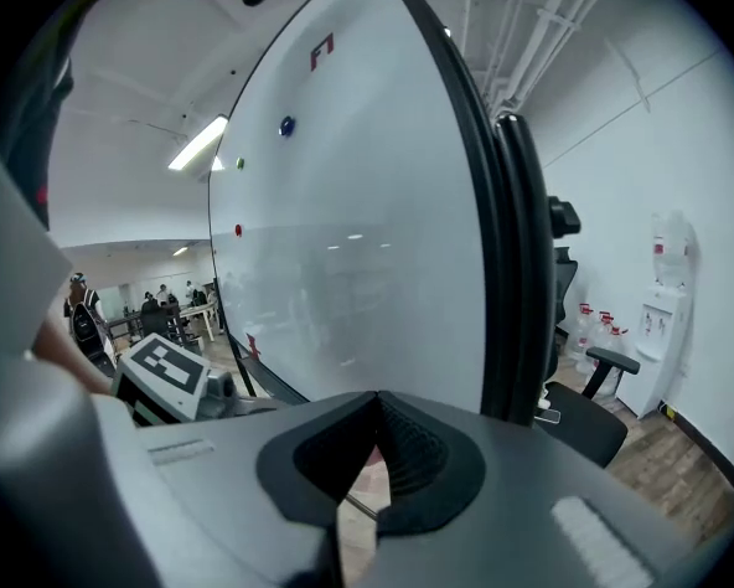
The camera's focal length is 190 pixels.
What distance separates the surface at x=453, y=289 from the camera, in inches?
Depth: 5.1 inches.
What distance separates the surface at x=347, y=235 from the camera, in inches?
Depth: 7.5 inches.
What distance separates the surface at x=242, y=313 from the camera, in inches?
Depth: 23.4 inches.
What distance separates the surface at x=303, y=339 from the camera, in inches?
Depth: 12.0 inches.
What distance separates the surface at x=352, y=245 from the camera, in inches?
Depth: 7.4 inches.
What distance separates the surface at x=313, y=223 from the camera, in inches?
Depth: 8.8 inches.
